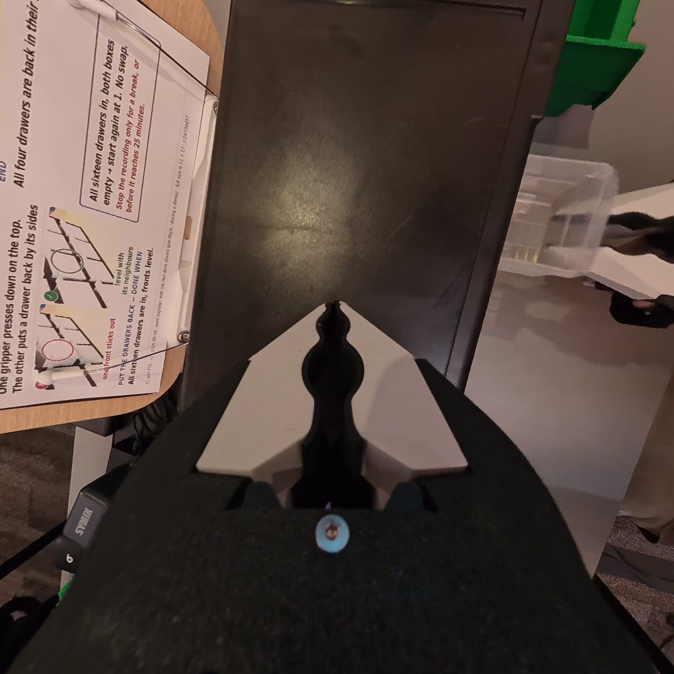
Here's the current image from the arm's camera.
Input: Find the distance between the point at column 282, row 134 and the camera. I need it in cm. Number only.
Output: 14.7
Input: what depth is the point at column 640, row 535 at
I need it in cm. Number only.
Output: 98.2
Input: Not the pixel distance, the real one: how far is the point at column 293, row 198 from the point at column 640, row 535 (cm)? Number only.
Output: 156.0
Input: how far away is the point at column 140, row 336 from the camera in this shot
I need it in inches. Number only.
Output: 9.4
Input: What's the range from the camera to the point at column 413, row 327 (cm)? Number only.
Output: 14.9
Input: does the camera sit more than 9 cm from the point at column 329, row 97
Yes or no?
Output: yes
